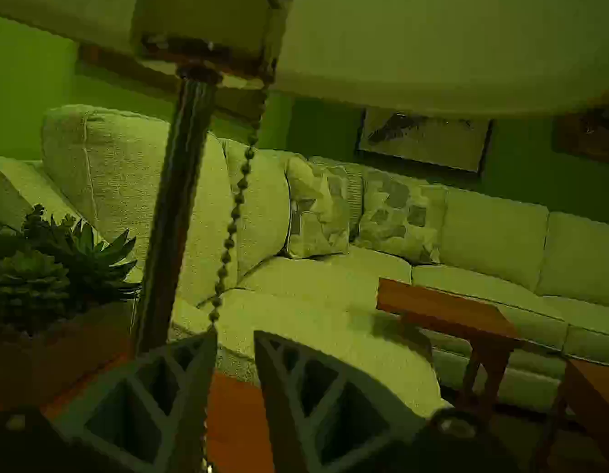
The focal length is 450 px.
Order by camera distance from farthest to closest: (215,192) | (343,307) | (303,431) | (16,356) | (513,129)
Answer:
1. (513,129)
2. (343,307)
3. (215,192)
4. (16,356)
5. (303,431)

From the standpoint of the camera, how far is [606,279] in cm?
237.9

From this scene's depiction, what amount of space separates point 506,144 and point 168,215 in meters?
2.953

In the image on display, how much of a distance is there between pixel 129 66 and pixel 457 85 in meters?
1.222

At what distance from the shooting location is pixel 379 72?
19.5 centimetres

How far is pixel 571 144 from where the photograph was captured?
2.653 metres

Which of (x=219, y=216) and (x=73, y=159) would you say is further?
(x=219, y=216)

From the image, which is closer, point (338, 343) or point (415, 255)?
point (338, 343)

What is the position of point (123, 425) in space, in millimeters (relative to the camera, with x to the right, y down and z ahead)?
(-36, 39, 86)

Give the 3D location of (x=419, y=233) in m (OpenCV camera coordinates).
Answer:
(0.602, -0.012, 2.357)

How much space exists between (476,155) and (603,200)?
0.801 metres

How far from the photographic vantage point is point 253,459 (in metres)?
0.446

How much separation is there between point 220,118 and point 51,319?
156.8cm

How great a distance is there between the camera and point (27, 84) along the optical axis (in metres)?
0.861

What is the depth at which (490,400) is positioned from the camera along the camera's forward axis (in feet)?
3.686

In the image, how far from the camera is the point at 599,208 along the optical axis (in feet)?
8.728

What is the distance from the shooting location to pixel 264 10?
115mm
